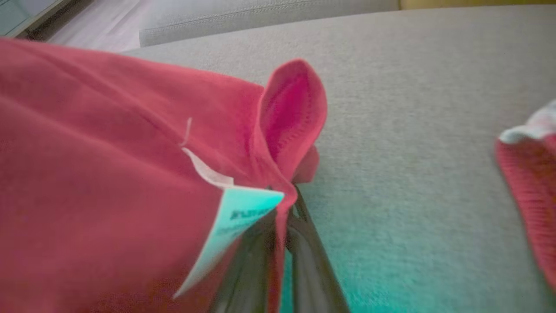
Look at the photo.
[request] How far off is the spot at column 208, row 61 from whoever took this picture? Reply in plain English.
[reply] I'd estimate 224 mm.
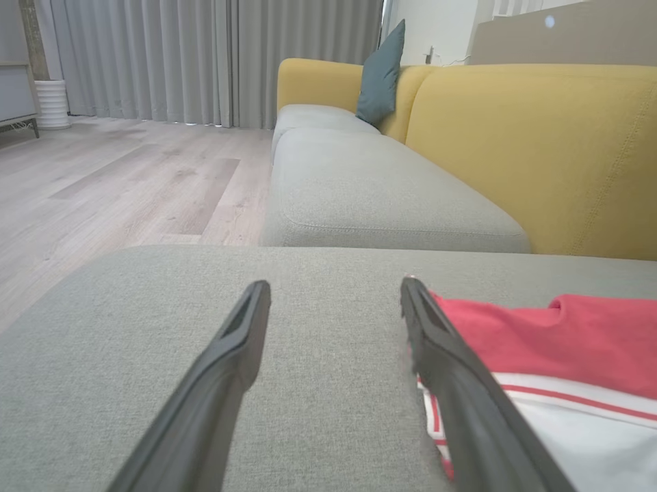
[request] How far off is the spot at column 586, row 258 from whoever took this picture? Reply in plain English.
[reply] I'd estimate 508 mm.
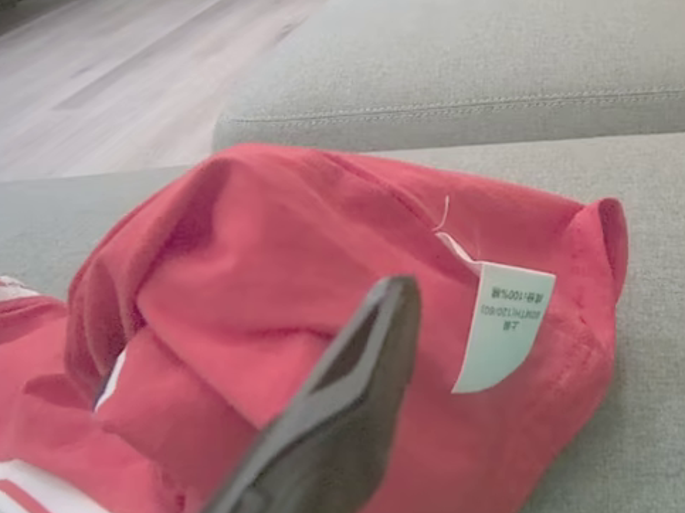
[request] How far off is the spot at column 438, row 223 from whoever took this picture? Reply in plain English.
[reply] I'd estimate 202 mm.
